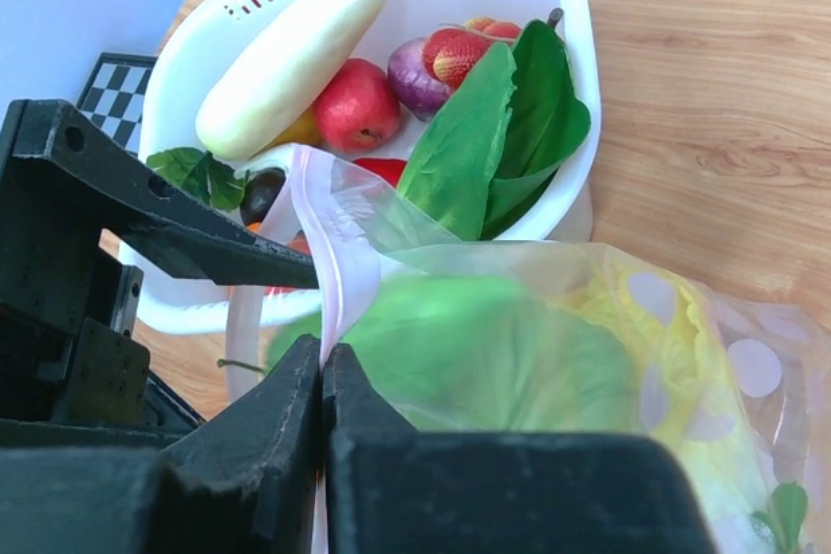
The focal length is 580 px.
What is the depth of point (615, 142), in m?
0.416
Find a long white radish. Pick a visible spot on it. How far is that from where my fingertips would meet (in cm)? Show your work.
Where the fingertips would meet: pixel (323, 349), depth ≈ 14.9 cm
Long white radish: pixel (287, 65), depth ≈ 43.2 cm
Ahead = object depth − fingertip depth = 43.2 − 14.9 = 28.3 cm
Right of the fingertips ≈ -3.9 cm
Down from the fingertips ≈ -17.9 cm
Straight-line distance = √(ahead² + right² + down²) = √(28.3² + (-3.9)² + (-17.9)²) = 33.7 cm
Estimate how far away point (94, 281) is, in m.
0.218
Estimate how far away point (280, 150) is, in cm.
49.8
